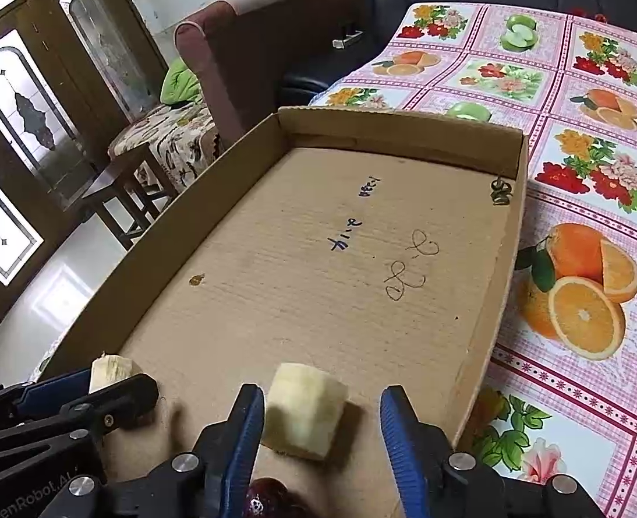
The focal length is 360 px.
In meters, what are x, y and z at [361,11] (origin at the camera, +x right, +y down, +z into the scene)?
(0.195, -1.169, 1.386)

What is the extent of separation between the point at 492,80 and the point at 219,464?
40.8 centimetres

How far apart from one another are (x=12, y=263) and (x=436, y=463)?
10.566 feet

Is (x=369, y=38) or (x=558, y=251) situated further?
(x=369, y=38)

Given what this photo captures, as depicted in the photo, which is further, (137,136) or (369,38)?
(137,136)

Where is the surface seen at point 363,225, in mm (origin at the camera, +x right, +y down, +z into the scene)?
(27, -20, 217)

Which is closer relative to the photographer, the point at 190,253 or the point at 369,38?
the point at 190,253

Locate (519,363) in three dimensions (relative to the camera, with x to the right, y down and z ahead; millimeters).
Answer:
(91, 45, 138)

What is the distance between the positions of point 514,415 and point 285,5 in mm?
1516

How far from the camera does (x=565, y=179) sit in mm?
206

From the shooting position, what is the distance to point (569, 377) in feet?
0.411

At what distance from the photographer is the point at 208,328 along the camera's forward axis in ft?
0.639

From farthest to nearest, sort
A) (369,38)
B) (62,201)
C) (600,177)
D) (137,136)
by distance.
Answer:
1. (62,201)
2. (137,136)
3. (369,38)
4. (600,177)

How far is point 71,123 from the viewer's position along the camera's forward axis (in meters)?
2.234

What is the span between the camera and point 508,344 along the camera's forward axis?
147 millimetres

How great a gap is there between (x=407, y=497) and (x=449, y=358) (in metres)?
0.086

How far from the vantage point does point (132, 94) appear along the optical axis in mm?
2612

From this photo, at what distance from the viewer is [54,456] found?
0.070m

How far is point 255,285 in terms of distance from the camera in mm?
207

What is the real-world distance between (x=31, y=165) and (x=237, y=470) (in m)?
3.063

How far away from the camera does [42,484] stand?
63 mm

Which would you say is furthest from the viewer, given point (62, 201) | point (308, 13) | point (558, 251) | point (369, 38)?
point (62, 201)

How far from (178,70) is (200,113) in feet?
2.383
